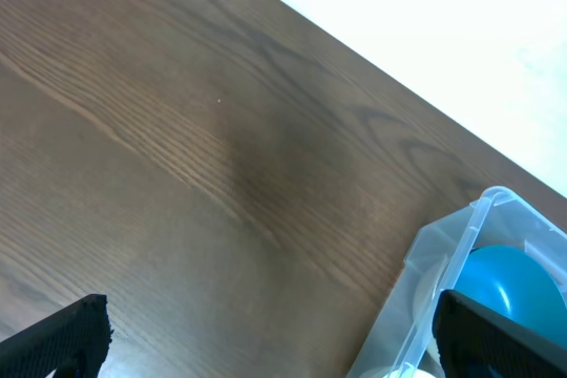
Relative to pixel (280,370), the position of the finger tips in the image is higher.
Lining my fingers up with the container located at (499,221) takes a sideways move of 282 millimetres right.
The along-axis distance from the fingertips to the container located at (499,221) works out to 278 millimetres.
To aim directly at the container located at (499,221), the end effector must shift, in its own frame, down.
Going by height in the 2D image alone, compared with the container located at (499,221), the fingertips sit lower.
